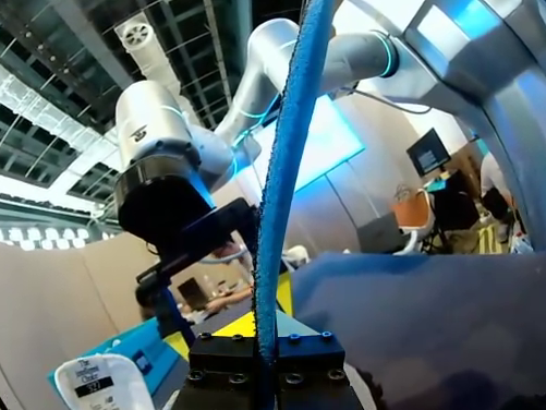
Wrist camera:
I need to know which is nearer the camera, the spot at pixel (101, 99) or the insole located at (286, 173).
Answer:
The insole located at (286, 173), I think.
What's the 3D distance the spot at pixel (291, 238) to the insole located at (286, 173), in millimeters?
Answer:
That's roughly 2100 millimeters.
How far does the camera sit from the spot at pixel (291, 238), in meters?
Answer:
Somewhere near 2.133 meters.
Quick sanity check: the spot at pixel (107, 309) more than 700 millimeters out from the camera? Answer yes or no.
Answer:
Yes
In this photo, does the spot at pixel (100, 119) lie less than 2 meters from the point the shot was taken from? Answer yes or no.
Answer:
No
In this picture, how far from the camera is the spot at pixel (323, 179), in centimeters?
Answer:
I'd estimate 214.9 centimeters.
